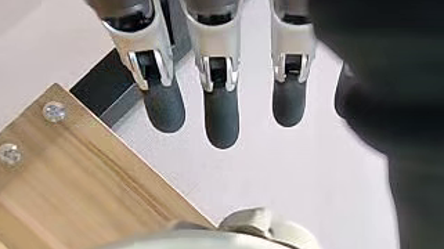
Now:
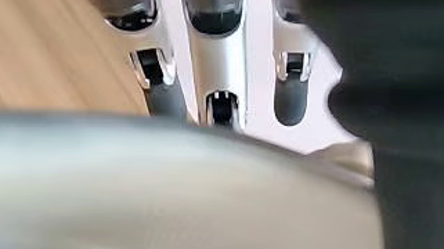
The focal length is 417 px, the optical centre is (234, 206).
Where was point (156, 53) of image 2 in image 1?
on the gripper
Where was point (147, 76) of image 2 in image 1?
on the gripper
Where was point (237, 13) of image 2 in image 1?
on the gripper
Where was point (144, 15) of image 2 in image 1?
on the gripper
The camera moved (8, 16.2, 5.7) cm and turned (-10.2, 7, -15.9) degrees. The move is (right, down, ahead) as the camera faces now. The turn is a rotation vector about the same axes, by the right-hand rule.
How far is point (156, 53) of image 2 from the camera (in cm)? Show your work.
In image 1: it moves with the camera, so can't triangulate
Estimated depth ≈ 12.8 cm
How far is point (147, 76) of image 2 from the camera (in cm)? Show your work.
In image 1: it moves with the camera, so can't triangulate
Estimated depth ≈ 14.0 cm
